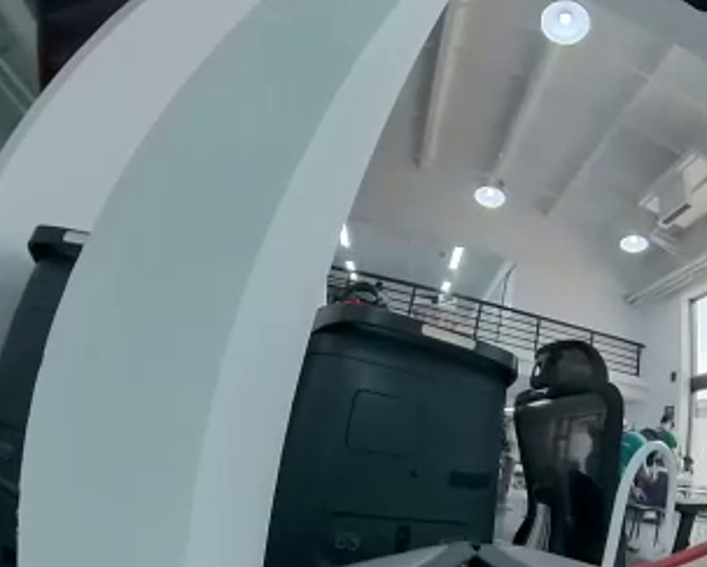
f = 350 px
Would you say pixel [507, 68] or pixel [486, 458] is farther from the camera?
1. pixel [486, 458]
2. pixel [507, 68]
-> 2. pixel [507, 68]
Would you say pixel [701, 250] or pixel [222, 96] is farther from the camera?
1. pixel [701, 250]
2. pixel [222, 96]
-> 1. pixel [701, 250]
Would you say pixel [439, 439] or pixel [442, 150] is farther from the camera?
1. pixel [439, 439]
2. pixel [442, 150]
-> 2. pixel [442, 150]
